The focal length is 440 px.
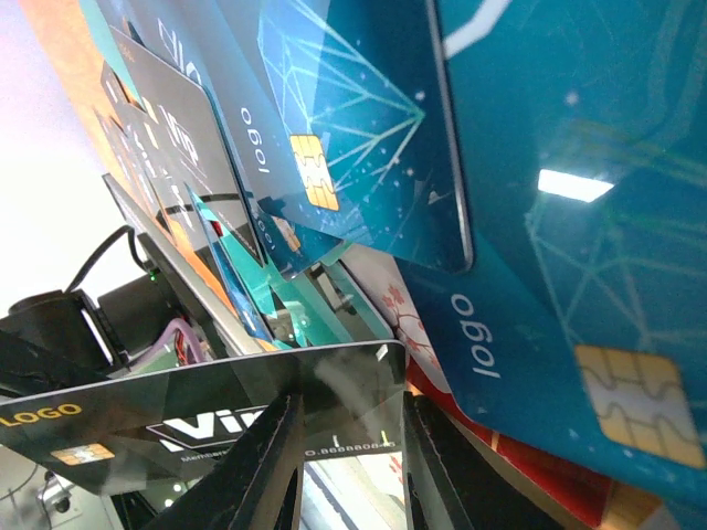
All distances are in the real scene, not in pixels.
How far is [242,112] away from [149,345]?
36.3cm

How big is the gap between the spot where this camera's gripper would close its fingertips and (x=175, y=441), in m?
0.05

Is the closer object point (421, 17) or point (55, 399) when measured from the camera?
point (421, 17)

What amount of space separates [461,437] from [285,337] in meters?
0.11

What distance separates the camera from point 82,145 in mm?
594

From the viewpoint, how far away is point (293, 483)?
0.289ft

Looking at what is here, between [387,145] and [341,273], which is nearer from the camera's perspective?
[387,145]

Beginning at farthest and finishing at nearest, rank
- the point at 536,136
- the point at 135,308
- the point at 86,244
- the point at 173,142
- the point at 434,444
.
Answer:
the point at 86,244 > the point at 135,308 > the point at 173,142 > the point at 434,444 > the point at 536,136

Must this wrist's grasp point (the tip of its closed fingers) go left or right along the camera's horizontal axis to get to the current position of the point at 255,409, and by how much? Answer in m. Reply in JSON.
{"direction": "left", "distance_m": 0.023}

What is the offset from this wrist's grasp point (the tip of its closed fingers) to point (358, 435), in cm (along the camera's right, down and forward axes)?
(0.1, 1.0, 1.5)

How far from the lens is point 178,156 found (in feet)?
0.53

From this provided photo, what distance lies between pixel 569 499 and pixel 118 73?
217 mm

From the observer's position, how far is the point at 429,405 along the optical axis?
83mm

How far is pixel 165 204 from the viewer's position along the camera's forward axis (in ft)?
0.87

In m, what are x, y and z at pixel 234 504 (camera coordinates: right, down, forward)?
(-0.015, 0.030, 0.054)

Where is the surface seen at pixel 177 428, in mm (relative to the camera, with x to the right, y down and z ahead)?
(-44, 43, 110)

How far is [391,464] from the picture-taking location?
136 mm

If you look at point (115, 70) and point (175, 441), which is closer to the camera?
point (175, 441)

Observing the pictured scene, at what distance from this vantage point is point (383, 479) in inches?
6.01

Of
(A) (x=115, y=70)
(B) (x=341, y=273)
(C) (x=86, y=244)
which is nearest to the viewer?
(B) (x=341, y=273)

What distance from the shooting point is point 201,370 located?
3.70 inches

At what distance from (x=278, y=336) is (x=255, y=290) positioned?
2.4cm

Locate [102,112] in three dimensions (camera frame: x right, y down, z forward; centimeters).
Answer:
(-17.6, -10.6, 30.5)

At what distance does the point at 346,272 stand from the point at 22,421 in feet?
0.31

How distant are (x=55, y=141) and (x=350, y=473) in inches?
23.79

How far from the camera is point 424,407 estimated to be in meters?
0.08

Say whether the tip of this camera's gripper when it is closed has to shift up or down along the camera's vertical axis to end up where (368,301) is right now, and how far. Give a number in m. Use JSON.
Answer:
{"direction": "up", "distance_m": 0.026}
